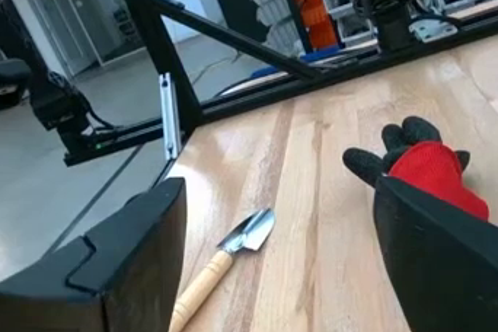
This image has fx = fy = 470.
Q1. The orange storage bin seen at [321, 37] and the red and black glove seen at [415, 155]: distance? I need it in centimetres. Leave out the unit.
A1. 250.9

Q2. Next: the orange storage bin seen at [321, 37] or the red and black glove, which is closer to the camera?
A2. red and black glove

